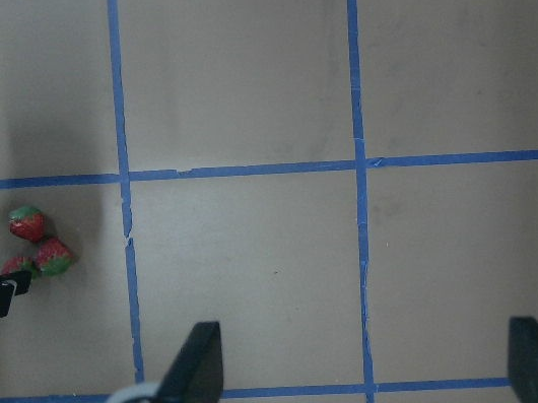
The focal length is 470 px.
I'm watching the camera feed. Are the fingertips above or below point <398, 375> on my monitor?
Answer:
In the photo, the fingertips are above point <398, 375>.
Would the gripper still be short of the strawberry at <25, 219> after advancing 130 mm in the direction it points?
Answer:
yes
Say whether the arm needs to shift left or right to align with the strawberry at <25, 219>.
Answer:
The strawberry at <25, 219>? left.
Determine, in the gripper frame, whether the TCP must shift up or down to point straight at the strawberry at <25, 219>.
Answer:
Move the gripper down.
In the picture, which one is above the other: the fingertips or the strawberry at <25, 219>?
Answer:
In the picture, the strawberry at <25, 219> is above the fingertips.
